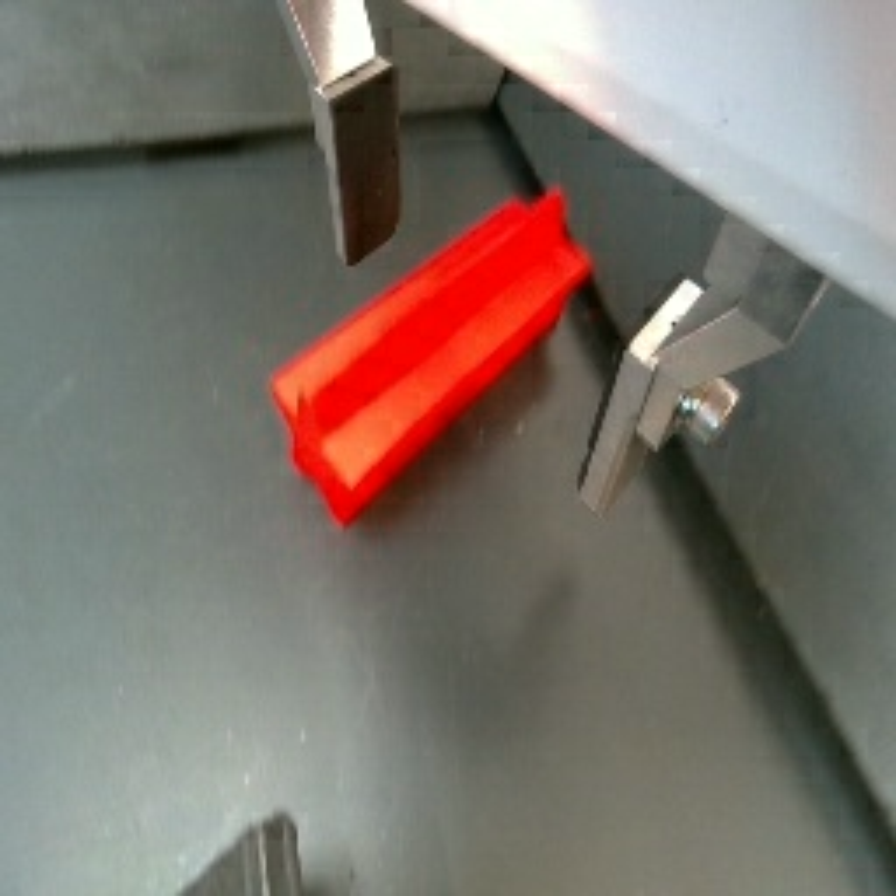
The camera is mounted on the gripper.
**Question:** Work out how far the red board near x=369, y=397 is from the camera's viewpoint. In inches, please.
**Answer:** About 5.7 inches from the camera.

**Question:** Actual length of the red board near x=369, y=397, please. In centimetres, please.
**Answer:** Approximately 10.3 centimetres.

